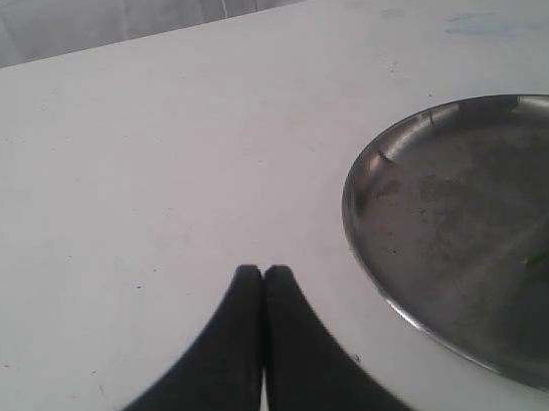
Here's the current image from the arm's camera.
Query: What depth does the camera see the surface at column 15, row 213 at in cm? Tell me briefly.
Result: About 40.8 cm.
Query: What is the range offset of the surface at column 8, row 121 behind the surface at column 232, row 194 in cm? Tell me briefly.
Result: 16.7 cm, approximately.
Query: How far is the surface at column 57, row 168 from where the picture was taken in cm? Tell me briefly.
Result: 45.5 cm.
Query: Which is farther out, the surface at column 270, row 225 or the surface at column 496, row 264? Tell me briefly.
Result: The surface at column 270, row 225.
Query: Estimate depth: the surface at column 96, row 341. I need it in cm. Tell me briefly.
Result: About 29.6 cm.
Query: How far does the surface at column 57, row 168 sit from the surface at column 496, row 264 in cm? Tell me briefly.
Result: That's roughly 37.2 cm.
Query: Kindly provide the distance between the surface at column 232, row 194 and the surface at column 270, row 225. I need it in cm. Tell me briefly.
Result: That's roughly 5.1 cm.
